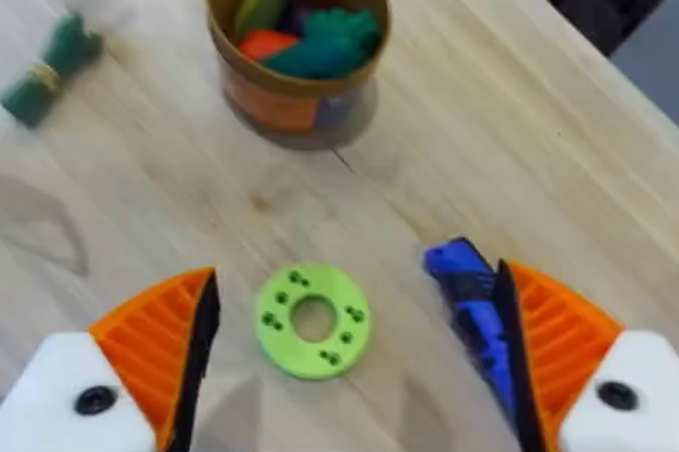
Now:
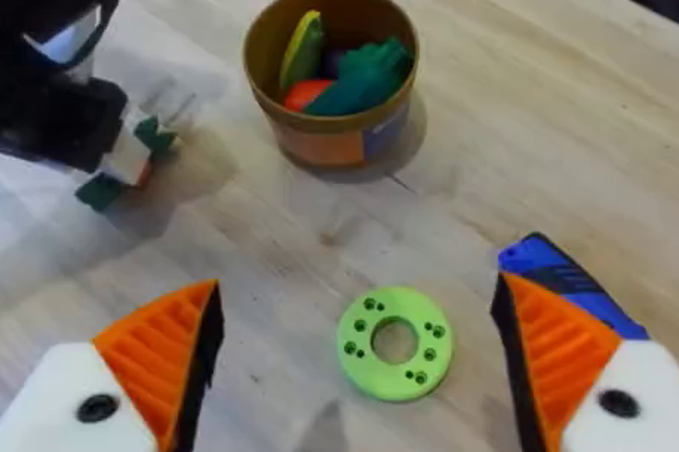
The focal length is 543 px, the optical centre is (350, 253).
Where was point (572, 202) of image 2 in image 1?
[499, 214]
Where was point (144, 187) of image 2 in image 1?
[59, 99]
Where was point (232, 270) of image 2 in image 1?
[152, 217]
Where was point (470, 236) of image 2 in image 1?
[401, 227]
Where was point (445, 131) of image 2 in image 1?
[395, 118]
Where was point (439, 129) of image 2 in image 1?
[389, 115]
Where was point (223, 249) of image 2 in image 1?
[144, 191]
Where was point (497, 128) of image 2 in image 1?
[444, 127]
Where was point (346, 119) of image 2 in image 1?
[309, 84]
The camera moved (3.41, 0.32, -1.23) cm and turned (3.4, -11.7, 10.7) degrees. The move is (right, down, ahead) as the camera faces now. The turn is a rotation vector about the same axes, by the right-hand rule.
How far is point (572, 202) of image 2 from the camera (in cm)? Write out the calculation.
Same point in image 1: (499, 214)
Lens distortion: small
With the camera's turn undone = (499, 214) rotated by (-3.4, 11.7, -10.7) degrees = (618, 204)
Parallax in x = 618 − 572 = 46 px
Pixels from centre = 618 − 350 = 268 px
Depth = (focal length × move right − pixels from centre × move ahead) / parallax = (543 × 3.41 − 268 × (-1.23)) / 46 = (1851.63 − (-329.64)) / 46 = 2181.27 / 46 = 47.4 cm
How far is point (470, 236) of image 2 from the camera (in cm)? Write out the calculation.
Same point in image 1: (401, 227)
Lens distortion: small
With the camera's turn undone = (401, 227) rotated by (-3.4, 11.7, -10.7) degrees = (513, 239)
Parallax in x = 513 − 470 = 43 px
Pixels from centre = 513 − 350 = 163 px
Depth = (focal length × move right − pixels from centre × move ahead) / parallax = (543 × 3.41 − 163 × (-1.23)) / 43 = (1851.63 − (-200.49)) / 43 = 2052.12 / 43 = 47.7 cm
